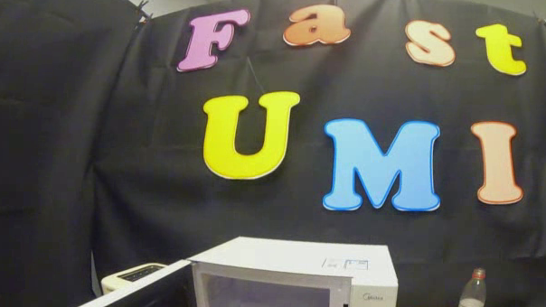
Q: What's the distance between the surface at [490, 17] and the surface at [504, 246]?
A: The estimated distance from the surface at [504, 246] to the surface at [490, 17] is 101.5 centimetres.
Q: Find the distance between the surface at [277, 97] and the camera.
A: Measured from the camera, the surface at [277, 97] is 92.7 centimetres away.
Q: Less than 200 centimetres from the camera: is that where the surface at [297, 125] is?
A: Yes
